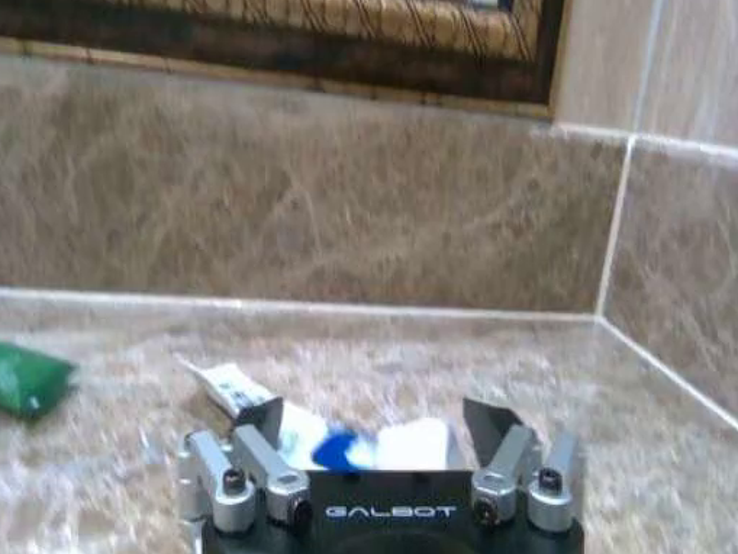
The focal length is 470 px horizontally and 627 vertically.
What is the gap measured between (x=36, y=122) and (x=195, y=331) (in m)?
0.150

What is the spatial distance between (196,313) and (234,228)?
5.4 centimetres

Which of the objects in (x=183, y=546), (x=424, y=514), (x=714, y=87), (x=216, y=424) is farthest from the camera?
(x=714, y=87)

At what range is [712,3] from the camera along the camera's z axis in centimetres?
34.4

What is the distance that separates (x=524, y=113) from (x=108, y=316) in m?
0.330

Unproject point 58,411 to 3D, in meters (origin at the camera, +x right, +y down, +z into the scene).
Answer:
(-0.158, 0.051, 0.233)

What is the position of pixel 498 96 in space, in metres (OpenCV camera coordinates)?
(0.099, -0.105, 0.369)

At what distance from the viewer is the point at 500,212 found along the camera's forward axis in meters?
0.389

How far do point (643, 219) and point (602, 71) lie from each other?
9.6 cm

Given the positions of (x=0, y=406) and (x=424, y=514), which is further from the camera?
(x=0, y=406)

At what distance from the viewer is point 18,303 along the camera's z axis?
1.030ft

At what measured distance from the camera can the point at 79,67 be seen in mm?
306

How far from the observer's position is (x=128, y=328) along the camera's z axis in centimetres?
30.8

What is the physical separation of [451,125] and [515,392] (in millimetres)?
157

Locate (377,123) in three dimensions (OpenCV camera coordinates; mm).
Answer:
(6, -86, 355)

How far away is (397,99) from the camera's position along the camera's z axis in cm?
35.6

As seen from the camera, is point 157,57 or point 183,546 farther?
point 157,57

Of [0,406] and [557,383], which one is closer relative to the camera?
[0,406]

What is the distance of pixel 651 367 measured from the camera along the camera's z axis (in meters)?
0.360

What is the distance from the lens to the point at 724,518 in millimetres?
234

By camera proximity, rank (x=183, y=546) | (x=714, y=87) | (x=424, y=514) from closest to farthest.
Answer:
(x=424, y=514) → (x=183, y=546) → (x=714, y=87)

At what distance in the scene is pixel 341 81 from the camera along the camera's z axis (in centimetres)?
34.4

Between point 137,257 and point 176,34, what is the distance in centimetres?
12.3
